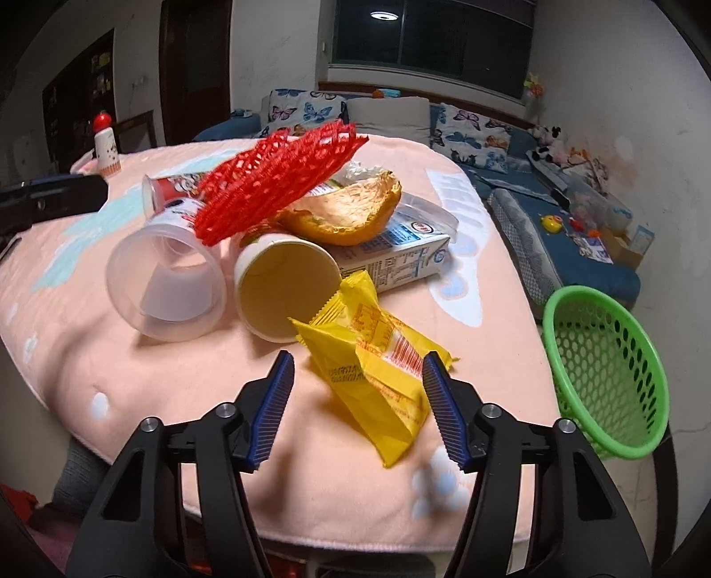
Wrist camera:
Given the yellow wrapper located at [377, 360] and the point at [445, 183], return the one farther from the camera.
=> The point at [445, 183].
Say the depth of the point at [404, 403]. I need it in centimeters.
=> The camera is 12 cm from the point at [404, 403].
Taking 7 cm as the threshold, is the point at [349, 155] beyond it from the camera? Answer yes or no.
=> yes
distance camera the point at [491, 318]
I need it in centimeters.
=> 21 cm from the camera.
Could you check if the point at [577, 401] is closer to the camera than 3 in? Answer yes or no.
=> no
